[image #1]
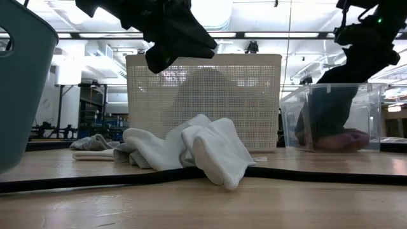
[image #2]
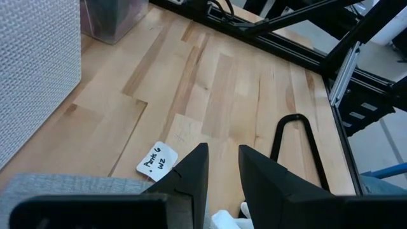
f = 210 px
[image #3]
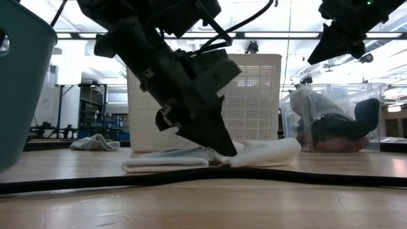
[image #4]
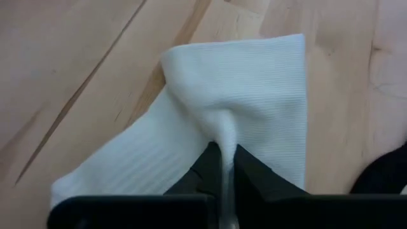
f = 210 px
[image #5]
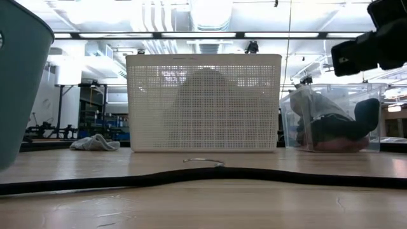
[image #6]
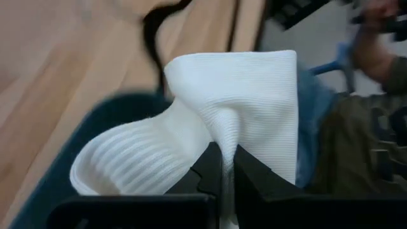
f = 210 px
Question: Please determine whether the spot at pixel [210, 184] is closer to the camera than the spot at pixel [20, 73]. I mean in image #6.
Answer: Yes

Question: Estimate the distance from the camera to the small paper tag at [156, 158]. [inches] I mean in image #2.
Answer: 10.5 inches

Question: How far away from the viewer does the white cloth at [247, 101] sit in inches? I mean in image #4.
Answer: 4.7 inches

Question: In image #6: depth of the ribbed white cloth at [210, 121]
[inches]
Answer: 4.4 inches

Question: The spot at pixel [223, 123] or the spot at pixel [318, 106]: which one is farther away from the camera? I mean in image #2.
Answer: The spot at pixel [318, 106]

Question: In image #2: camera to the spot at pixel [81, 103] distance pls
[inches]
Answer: 11.0 inches

